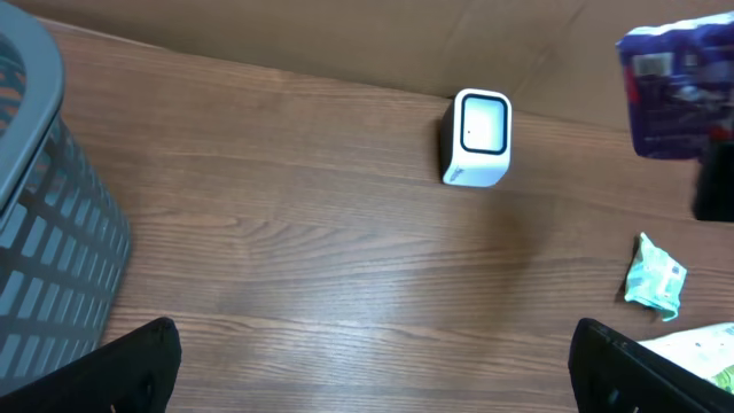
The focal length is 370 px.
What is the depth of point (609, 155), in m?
0.665
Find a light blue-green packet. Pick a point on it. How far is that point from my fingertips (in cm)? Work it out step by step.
Where the fingertips would meet: pixel (365, 339), depth ≈ 9.5 cm
Light blue-green packet: pixel (656, 275), depth ≈ 55.7 cm
Ahead = object depth − fingertip depth = 55.7 − 9.5 = 46.2 cm
Right of the fingertips ≈ 43.5 cm
Down from the fingertips ≈ 7.0 cm
Straight-line distance = √(ahead² + right² + down²) = √(46.2² + 43.5² + 7.0²) = 63.8 cm
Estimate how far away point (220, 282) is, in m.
0.454
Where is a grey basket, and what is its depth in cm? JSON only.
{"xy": [64, 227], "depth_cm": 28.5}
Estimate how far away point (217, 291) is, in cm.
44.9
